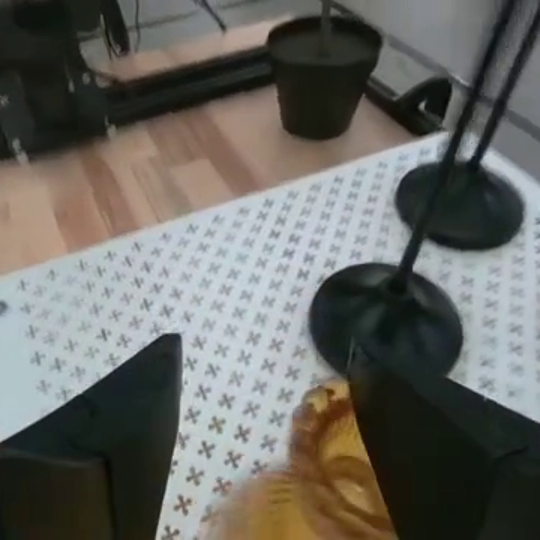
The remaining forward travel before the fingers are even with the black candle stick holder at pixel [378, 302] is 9.7 centimetres.
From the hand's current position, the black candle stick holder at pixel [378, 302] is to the right.
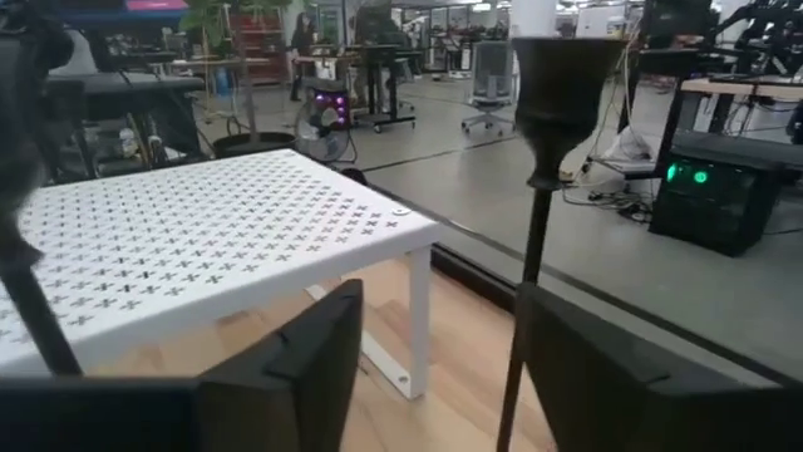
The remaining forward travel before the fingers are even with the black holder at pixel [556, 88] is 3.0 centimetres.
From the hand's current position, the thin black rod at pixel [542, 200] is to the right.
